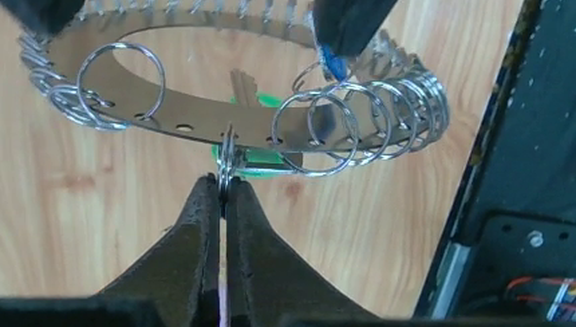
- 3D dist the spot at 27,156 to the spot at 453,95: 32 centimeters
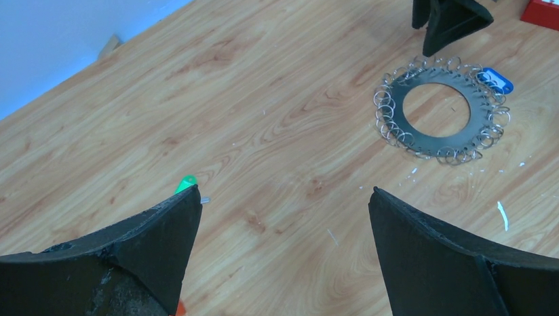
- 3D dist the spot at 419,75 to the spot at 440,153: 12 centimeters
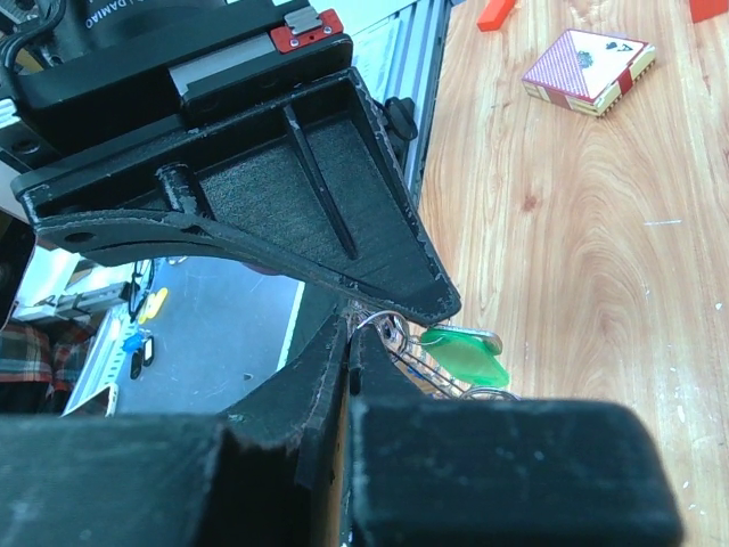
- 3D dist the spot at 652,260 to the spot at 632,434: 35 centimeters
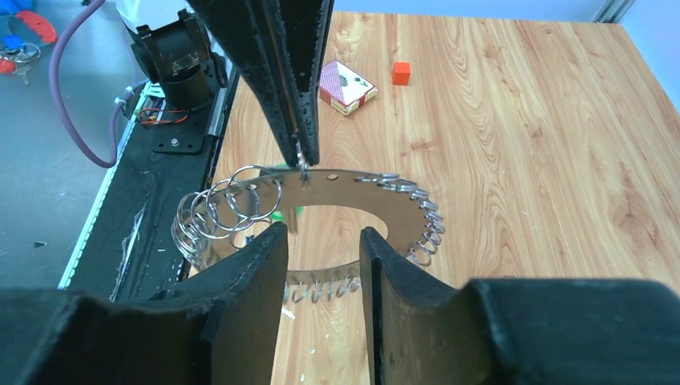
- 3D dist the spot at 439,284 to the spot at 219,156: 45 centimeters
